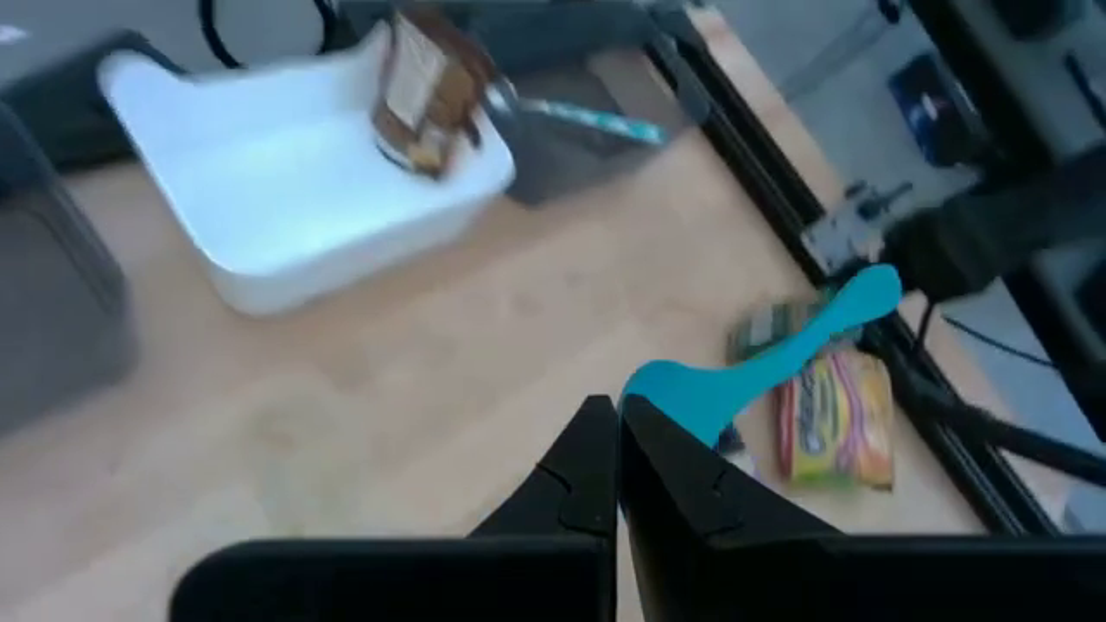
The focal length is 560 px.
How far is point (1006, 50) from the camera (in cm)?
73.6
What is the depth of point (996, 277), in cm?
49.7
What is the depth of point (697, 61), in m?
0.632
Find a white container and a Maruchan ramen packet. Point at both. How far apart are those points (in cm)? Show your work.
White container: at (301, 213), depth ≈ 37.8 cm
Maruchan ramen packet: at (835, 403), depth ≈ 48.6 cm
Offset in the image plane ≈ 44.0 cm
Depth offset = 48.6 - 37.8 = 10.8 cm
Straight-line distance = √(offset in the image plane² + depth offset²) = √(44.0² + 10.8²) = 45.3 cm
